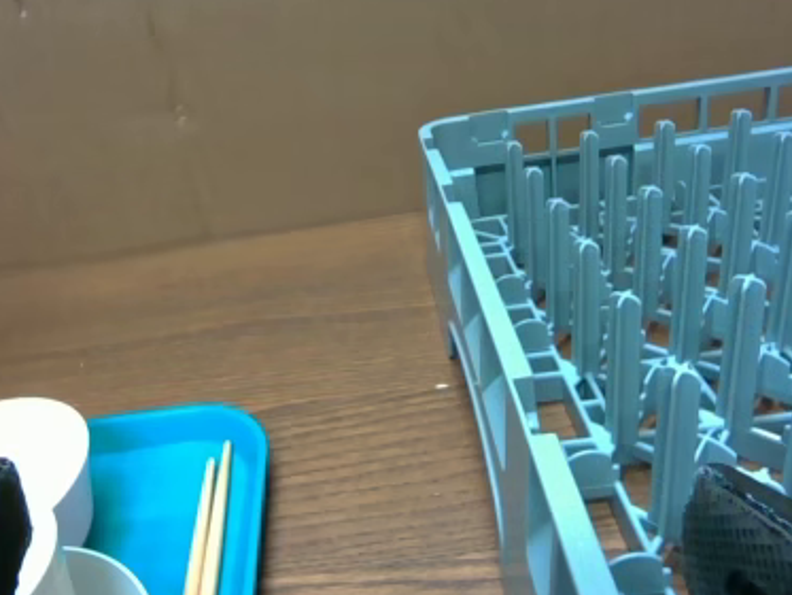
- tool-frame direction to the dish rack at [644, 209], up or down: down
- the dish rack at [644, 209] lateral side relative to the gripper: right
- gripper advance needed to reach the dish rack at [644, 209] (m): 0.28
